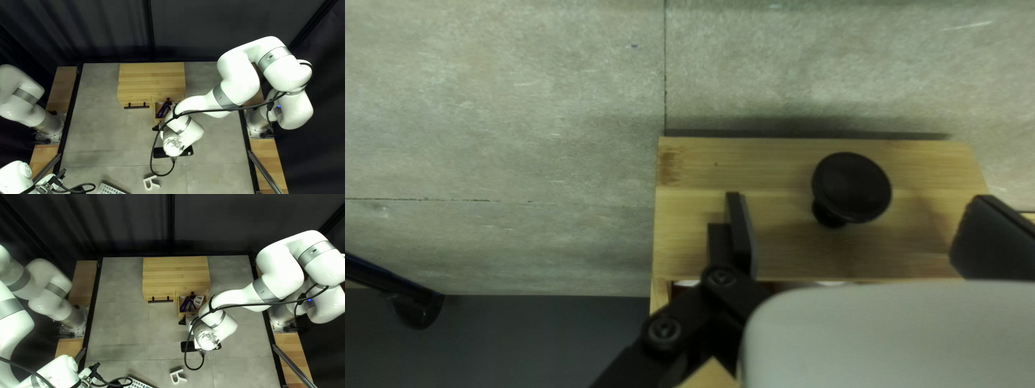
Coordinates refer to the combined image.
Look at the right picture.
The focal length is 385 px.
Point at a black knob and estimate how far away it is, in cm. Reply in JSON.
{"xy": [850, 183], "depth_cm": 16.3}
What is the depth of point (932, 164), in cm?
18.9
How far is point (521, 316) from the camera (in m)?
0.546
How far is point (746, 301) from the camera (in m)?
0.098
